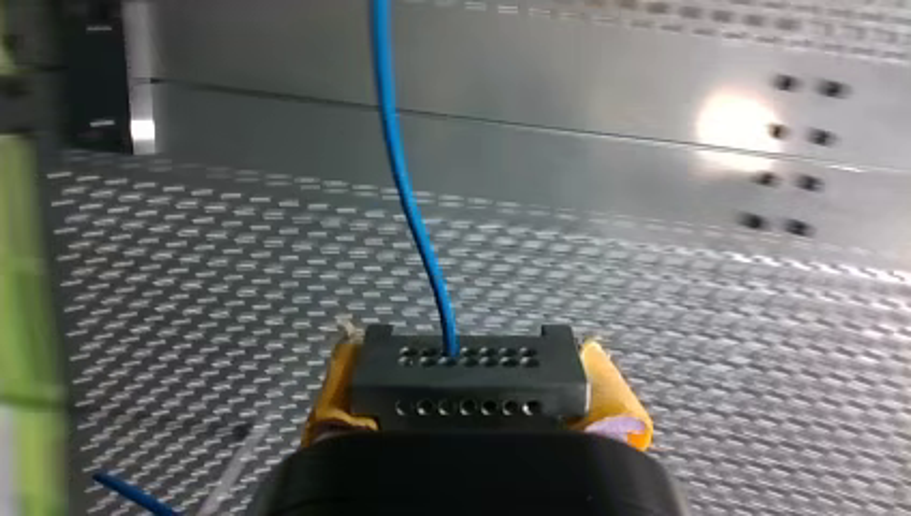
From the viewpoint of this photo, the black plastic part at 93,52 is 41.9 cm away.
